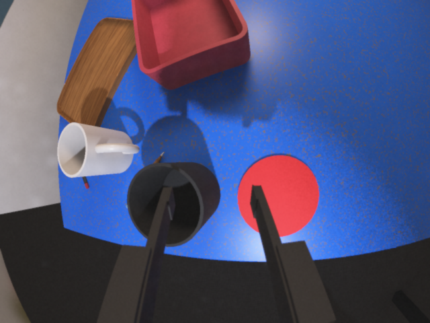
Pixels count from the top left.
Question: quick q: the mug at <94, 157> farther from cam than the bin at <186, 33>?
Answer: No.

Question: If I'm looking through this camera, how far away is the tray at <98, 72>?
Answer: 289 mm.

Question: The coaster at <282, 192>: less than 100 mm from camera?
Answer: No.

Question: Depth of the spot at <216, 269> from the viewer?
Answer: 1021 mm.

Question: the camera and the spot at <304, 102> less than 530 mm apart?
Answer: Yes.

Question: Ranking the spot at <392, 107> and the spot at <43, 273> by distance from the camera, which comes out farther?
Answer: The spot at <43, 273>.

